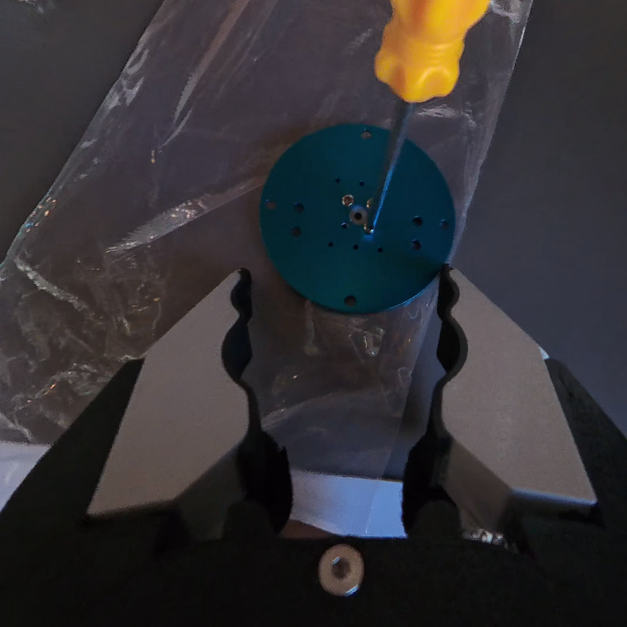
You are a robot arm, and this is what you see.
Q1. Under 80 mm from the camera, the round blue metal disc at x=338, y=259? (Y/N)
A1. N.

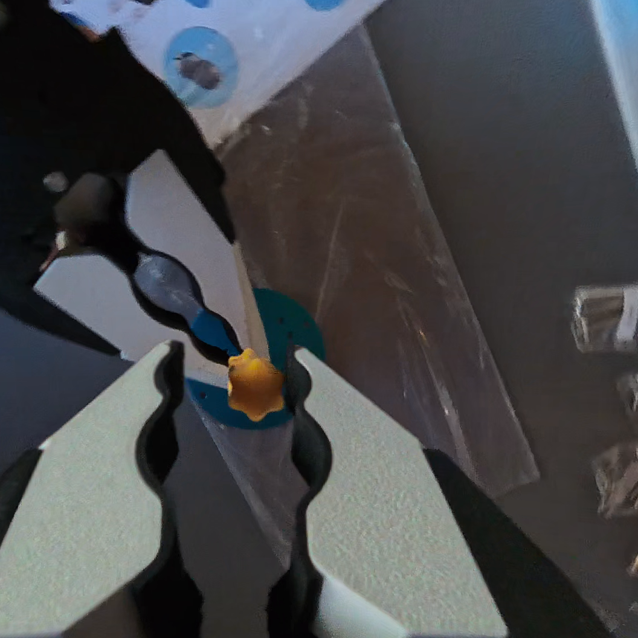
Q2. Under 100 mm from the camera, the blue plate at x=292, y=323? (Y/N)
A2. N.

